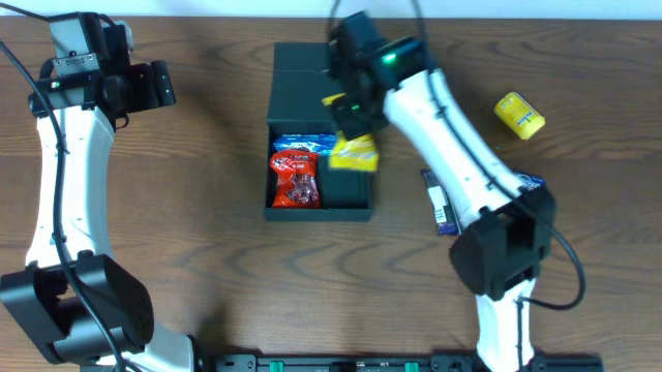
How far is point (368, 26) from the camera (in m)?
0.61
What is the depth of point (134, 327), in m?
0.45
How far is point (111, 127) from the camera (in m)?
0.54
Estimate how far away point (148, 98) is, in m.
0.70
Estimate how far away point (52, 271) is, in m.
0.42
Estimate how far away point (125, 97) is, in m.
0.63
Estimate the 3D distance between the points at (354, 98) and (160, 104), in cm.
29.0
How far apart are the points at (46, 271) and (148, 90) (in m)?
0.35
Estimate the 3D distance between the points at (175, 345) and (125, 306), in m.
0.23
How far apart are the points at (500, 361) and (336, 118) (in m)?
0.41
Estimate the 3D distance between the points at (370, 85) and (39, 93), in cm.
36.4
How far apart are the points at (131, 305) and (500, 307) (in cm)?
40.3
